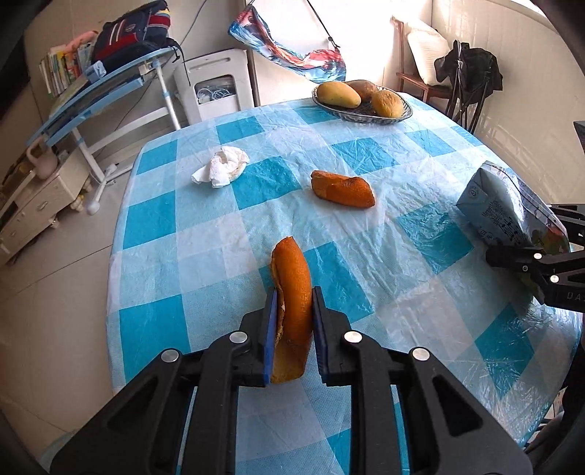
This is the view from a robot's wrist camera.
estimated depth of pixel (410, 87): 41.1 in
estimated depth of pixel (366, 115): 10.5 in
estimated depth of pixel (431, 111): 11.4 in
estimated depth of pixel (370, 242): 5.9 in
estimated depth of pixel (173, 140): 10.1 in
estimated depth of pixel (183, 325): 4.8 in
